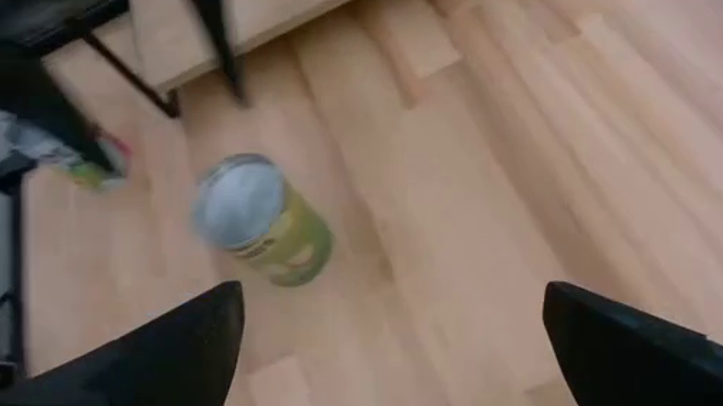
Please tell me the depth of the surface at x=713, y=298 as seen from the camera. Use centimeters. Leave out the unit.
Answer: 29.4
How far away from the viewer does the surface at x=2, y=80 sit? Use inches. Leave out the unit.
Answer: 8.1
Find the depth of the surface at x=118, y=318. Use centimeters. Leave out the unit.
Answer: 40.2
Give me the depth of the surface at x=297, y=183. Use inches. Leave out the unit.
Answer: 16.3
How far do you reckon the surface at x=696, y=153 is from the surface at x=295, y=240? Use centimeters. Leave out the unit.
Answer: 29.3
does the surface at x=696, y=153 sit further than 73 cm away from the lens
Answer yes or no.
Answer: no
